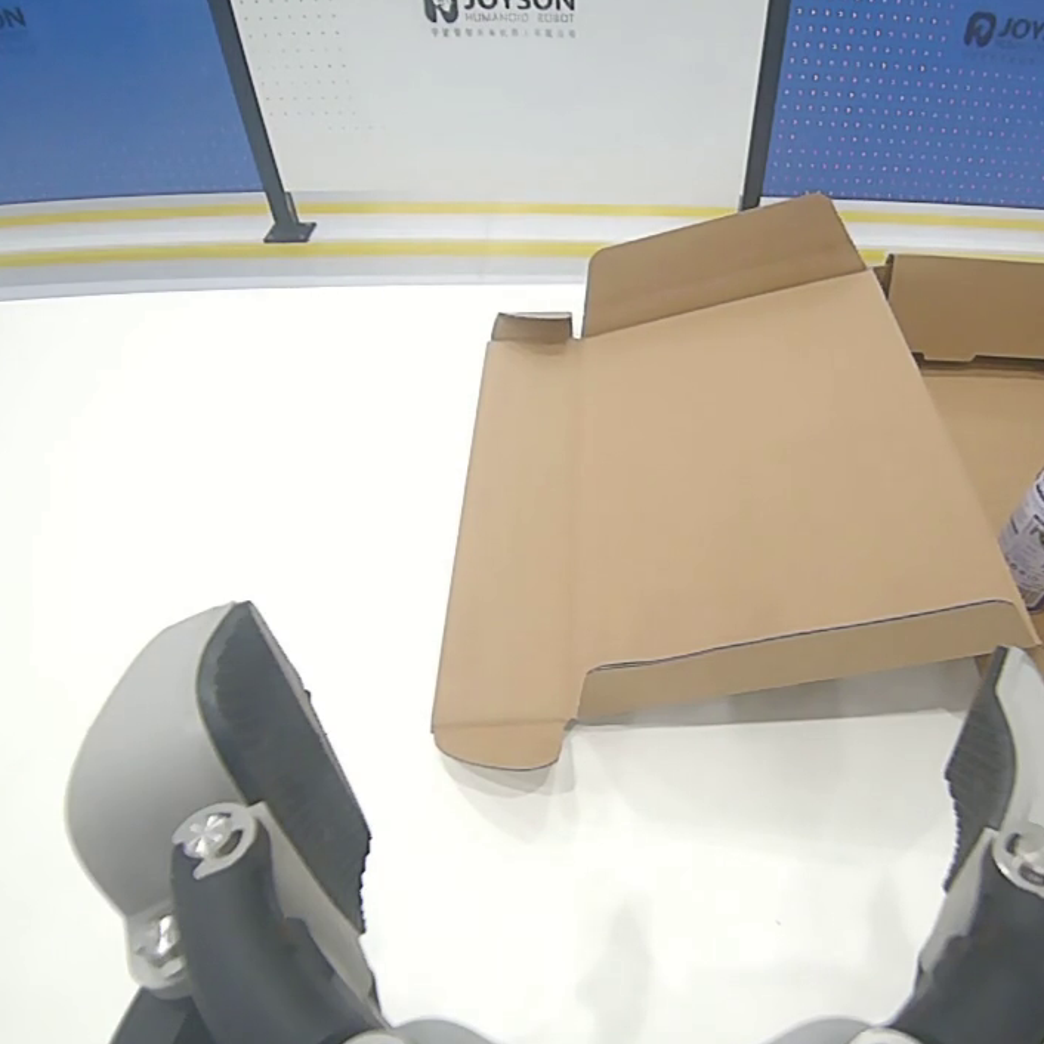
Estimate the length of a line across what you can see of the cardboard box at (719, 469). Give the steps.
Physical span: about 26.7 cm
Edges: (459, 535), (935, 416)
Span in the image = sqrt((935 - 459)^2 + (535 - 416)^2) = 491 px
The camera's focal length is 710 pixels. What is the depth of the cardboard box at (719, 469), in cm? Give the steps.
Distance = focal length * physical span / span in the image = 710 * 26.7 / 491 = 38.6 cm
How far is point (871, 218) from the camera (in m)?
2.276
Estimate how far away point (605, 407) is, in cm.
45.1
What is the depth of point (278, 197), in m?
2.107
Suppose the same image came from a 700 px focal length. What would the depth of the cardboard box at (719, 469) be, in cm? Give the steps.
Distance = focal length * physical span / span in the image = 700 * 26.7 / 491 = 38.1 cm
